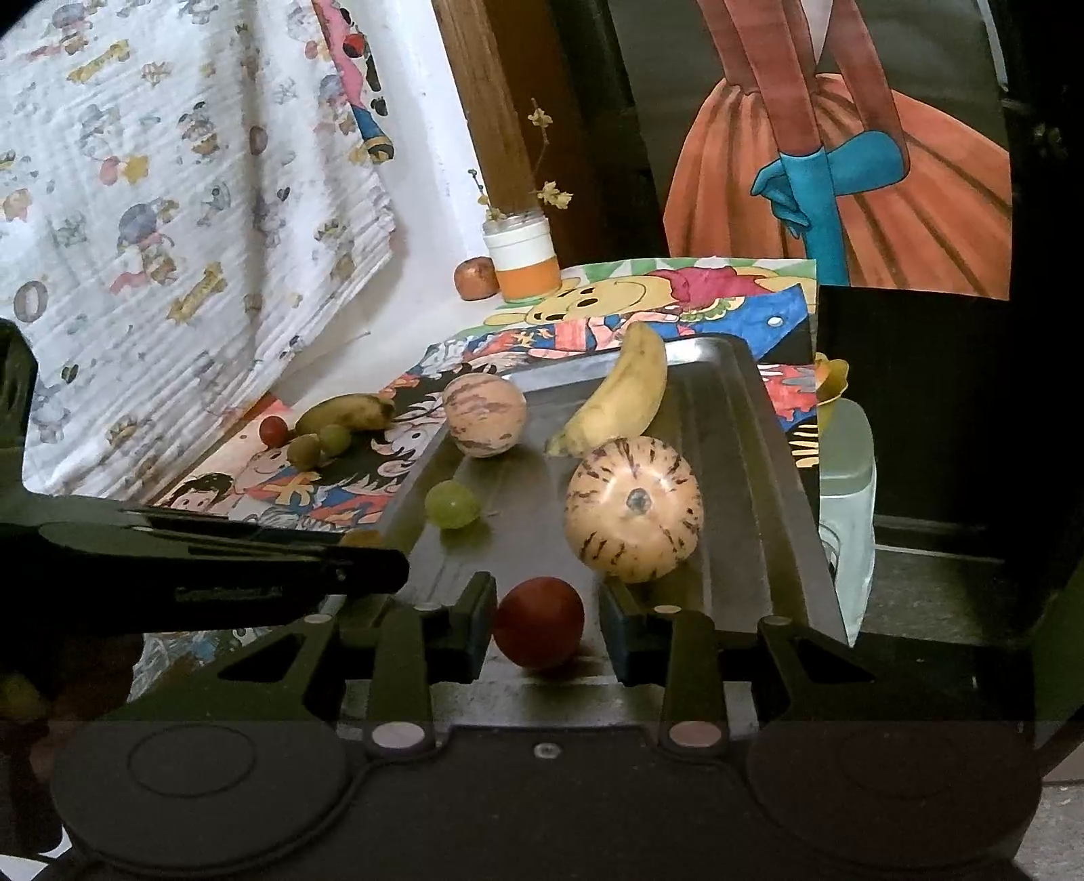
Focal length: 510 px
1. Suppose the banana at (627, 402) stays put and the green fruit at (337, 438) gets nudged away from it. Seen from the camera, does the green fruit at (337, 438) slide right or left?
left
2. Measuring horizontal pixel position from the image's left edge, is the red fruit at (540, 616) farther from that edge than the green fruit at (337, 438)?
yes
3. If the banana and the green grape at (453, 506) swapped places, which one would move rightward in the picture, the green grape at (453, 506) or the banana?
the green grape
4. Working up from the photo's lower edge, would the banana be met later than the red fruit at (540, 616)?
yes
